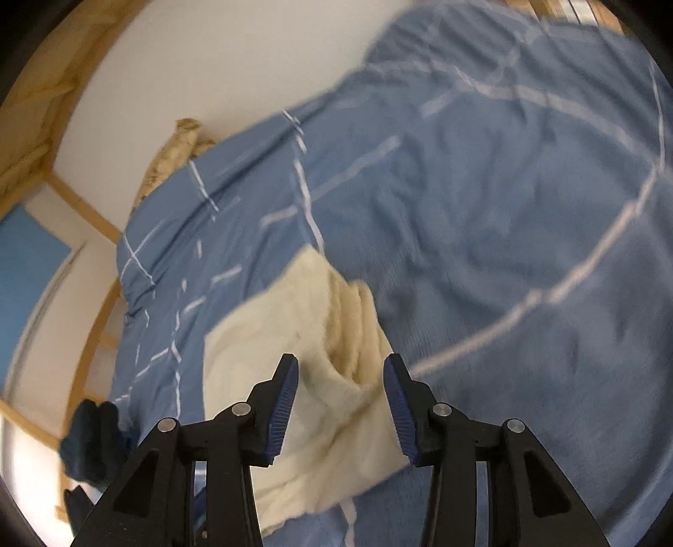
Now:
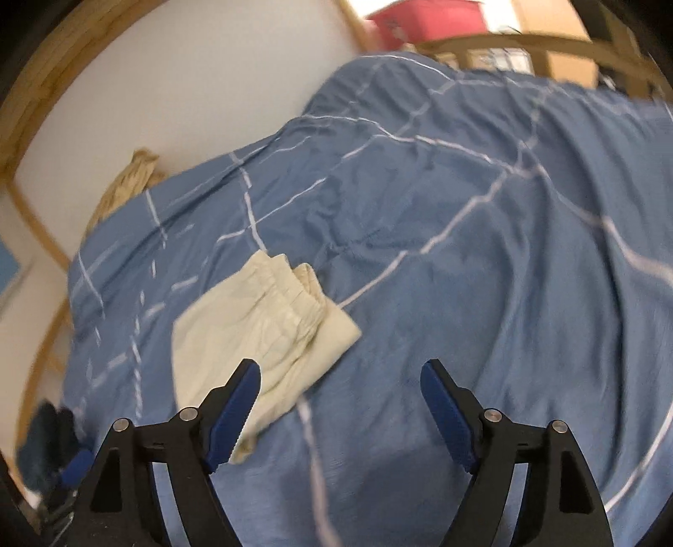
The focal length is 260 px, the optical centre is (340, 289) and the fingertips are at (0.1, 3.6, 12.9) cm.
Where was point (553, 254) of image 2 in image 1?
out of view
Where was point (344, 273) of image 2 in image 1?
[434, 312]
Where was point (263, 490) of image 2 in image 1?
out of view
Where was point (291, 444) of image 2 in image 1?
[328, 541]
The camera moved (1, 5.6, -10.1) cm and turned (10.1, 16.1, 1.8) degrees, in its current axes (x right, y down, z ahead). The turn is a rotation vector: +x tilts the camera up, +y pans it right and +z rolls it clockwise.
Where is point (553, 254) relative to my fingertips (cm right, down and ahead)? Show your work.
Match in image 1: out of view, so can't triangulate
Estimated depth ≈ 13.7 cm
Right of the camera ≈ 15.1 cm
Down from the camera ≈ -2.5 cm
From the fingertips = (right, down, depth) - fingertips = (15.1, -2.5, 13.7) - (0.1, 3.6, 12.9) = (15.0, -6.1, 0.8) cm
Between the fingers? no
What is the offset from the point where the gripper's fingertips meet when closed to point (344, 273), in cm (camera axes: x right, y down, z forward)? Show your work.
Match in image 1: (434, 312)
Lens distortion: small
Corrected for the turn = (434, 312) rotated by (-10.1, -16.1, -1.8) degrees = (360, 355)
Disparity in y = 355 - 273 = 82 px
Pixels from centre = 355 - 289 = 66 px
Depth = (focal length * move down - pixels from centre * move ahead) / disparity = (260 * 5.6 - 66 * (-10.1)) / 82 = (1456 - (-666.6)) / 82 = 2122.6 / 82 = 25.9 cm
Right of the camera = (x - centre x) * depth / focal length = (344 - 340) * 25.9 / 260 = 0.4 cm
Down from the camera = (y - centre y) * depth / focal length = (273 - 289) * 25.9 / 260 = -1.6 cm
From the fingertips = (right, down, depth) - fingertips = (0.4, -1.6, 25.9) - (0.1, 3.6, 12.9) = (0.3, -5.2, 13.0) cm
Between the fingers? no
